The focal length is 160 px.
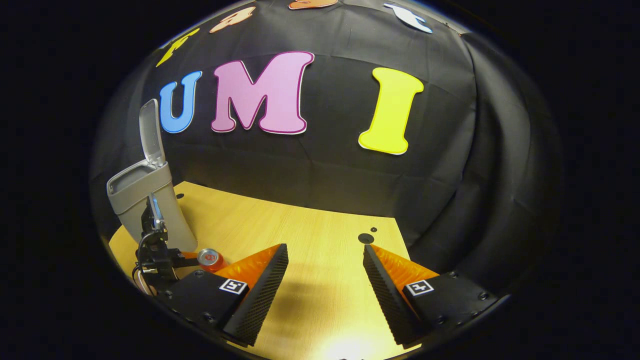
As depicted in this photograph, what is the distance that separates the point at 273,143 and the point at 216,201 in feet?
1.271

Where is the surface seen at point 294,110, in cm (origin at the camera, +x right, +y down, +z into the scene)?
(-7.7, -23.9, 40.3)

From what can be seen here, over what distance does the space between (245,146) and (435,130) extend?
25.34 inches

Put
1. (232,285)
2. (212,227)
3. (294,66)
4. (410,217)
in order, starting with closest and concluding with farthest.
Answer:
(232,285), (294,66), (212,227), (410,217)

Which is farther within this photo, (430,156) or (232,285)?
(430,156)

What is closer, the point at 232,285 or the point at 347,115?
the point at 232,285

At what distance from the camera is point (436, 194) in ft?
1.733

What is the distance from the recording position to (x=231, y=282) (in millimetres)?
64

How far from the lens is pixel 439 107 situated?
355 millimetres

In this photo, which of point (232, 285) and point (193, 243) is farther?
point (193, 243)

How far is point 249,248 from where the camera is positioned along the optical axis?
0.395 meters

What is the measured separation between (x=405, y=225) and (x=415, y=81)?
25.94 inches

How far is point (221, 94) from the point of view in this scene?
36.7 cm

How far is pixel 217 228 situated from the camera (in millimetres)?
440

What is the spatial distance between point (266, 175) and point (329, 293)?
473 millimetres

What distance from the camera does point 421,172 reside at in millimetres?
487

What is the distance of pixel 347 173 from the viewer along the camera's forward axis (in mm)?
518

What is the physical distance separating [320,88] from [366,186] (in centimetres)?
38.9

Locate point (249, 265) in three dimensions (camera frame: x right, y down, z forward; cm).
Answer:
(-5.5, 6.9, 9.7)

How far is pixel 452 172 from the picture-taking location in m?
0.468

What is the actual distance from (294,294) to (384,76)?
686mm

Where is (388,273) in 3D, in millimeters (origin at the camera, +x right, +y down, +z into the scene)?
(46, 70, 87)

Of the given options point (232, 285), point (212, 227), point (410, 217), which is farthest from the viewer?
point (410, 217)
